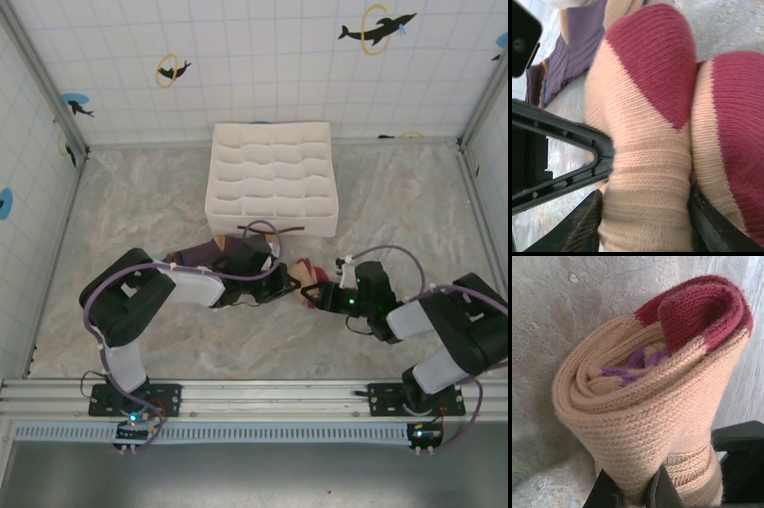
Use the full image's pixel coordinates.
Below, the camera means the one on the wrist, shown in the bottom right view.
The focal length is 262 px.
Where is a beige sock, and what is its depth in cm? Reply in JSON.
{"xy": [649, 395], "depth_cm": 6.7}
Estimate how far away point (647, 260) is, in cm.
12.0
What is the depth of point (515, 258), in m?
0.076
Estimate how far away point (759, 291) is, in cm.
25.4
